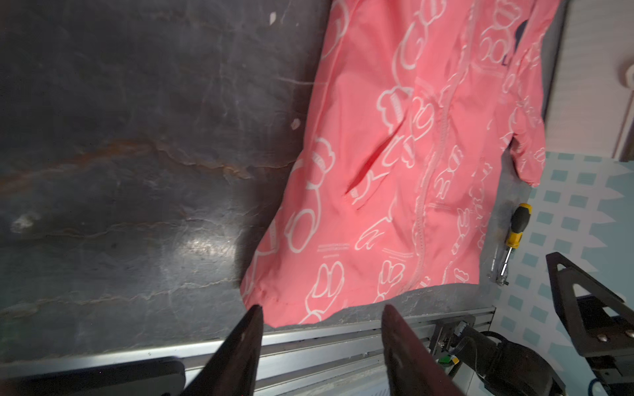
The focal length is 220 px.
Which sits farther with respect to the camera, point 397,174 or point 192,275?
point 397,174

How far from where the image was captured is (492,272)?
546mm

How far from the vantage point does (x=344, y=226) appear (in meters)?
0.163

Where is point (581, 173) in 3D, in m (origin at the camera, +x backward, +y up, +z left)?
(-0.612, 0.049, -0.727)

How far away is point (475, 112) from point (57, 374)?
41.6cm

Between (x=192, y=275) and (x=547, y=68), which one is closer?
(x=192, y=275)

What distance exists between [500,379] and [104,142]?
56.8cm

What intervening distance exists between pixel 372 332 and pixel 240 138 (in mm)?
265

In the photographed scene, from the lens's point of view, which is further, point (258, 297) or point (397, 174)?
point (397, 174)

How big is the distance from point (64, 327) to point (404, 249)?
9.92 inches

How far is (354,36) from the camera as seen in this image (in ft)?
0.455

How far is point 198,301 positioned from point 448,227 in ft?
0.992

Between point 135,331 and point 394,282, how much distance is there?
0.730 feet

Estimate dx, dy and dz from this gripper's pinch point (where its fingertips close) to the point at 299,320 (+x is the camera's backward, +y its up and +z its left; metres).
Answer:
(-0.063, -0.035, 0.014)

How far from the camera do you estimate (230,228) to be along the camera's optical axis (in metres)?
0.146

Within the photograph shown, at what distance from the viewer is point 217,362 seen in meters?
0.066

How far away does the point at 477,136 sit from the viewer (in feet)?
0.984

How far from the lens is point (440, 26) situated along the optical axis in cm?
19.9

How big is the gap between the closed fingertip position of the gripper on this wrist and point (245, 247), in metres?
0.080

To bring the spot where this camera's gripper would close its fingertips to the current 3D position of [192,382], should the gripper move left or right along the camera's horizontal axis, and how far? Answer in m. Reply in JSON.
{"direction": "left", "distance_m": 0.034}

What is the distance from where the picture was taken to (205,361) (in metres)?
0.150

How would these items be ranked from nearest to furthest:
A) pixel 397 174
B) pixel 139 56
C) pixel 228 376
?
pixel 228 376 < pixel 139 56 < pixel 397 174

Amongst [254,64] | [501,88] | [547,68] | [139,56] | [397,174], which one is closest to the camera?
[139,56]

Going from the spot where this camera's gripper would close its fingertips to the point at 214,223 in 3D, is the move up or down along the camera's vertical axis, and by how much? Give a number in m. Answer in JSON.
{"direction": "up", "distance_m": 0.032}

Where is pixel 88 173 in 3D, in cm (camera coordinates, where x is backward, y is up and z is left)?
(-10.3, 0.9, 10.7)

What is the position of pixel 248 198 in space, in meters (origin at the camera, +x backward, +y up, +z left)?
(-0.149, -0.004, 0.047)

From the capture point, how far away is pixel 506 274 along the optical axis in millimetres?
581
